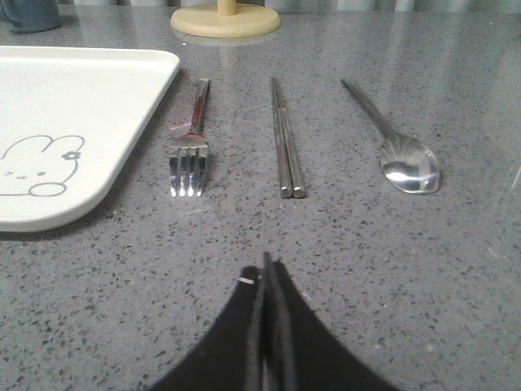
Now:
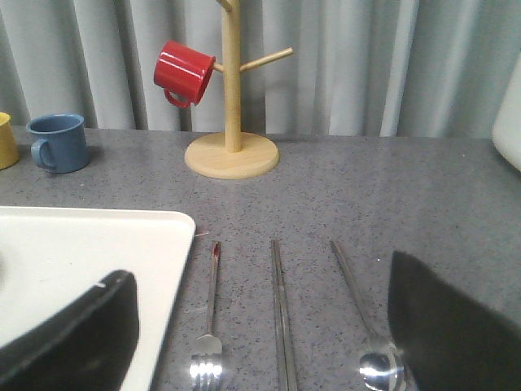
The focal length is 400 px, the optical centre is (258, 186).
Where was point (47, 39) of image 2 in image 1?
out of view
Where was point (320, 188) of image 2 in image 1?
[328, 44]
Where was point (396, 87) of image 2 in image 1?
out of view
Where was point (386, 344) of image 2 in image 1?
[413, 153]
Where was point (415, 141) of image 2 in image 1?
[435, 14]
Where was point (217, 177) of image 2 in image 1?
[208, 36]
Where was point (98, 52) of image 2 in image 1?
out of view
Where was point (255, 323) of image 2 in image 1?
[250, 138]
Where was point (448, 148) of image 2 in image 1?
[473, 18]
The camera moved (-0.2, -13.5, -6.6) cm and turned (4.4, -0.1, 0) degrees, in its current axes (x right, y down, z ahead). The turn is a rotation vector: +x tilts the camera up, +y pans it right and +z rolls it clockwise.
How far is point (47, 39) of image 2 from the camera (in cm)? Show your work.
Match in image 1: out of view, so can't triangulate
Depth by eye ≈ 68.1 cm
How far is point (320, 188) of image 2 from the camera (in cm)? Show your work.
Match in image 1: (328, 44)
Lens distortion: small
Without the rotation = (328, 44) rotated by (-4.4, 0.1, 0) degrees = (327, 78)
Shift in y = 78 − 188 = -110 px
Pixels from centre = 78 − 186 = -108 px
Depth = (focal length × move down − pixels from centre × move ahead) / shift = (400 × (-13.5) − (-108) × (-6.6)) / (-110) = (-5400 − 712.8) / (-110) = -6112.8 / (-110) = 55.6 cm
